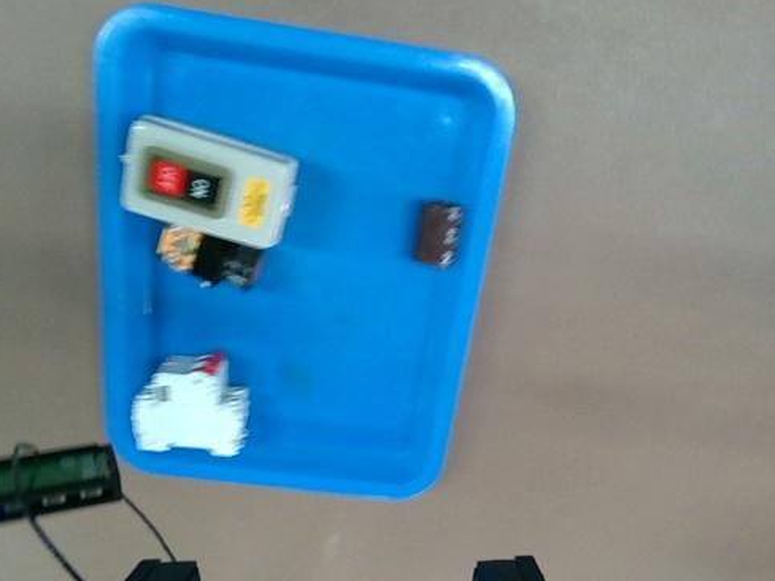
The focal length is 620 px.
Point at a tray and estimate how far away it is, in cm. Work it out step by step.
Position in the image: (348, 340)
Edge pixels: (240, 481), (313, 31)
Apparent span = √((313 − 240)² + (481 − 31)²) = 456 px
True span ≈ 32.4 cm
Distance from the camera = focal length × true span / apparent span = 620 × 32.4 / 456 = 44.1 cm
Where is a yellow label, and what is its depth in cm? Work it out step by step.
Position in the image: (256, 189)
Edge pixels: (249, 225), (259, 178)
Apparent span = √((259 − 249)² + (225 − 178)²) = 48 px
True span ≈ 2.9 cm
Distance from the camera = focal length × true span / apparent span = 620 × 2.9 / 48 = 37.5 cm
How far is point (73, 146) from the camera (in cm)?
41.0
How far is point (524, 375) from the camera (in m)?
0.48
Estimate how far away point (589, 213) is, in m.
0.43
